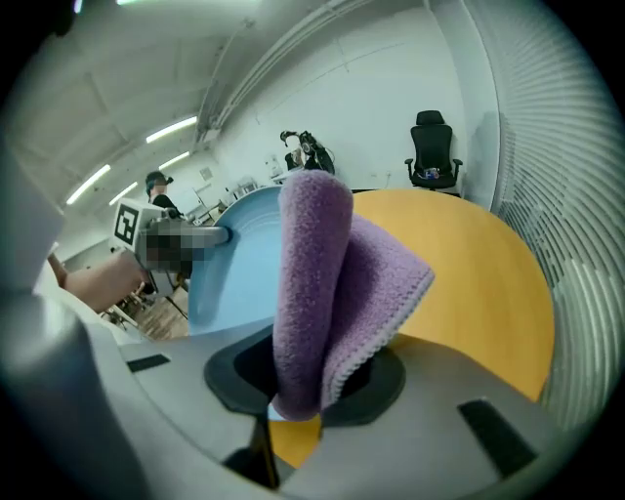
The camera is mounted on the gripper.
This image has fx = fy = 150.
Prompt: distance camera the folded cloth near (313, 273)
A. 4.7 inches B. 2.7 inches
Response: B. 2.7 inches

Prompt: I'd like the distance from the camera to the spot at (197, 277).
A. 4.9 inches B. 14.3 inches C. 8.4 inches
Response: C. 8.4 inches

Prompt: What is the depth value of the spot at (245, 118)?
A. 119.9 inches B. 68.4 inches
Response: A. 119.9 inches

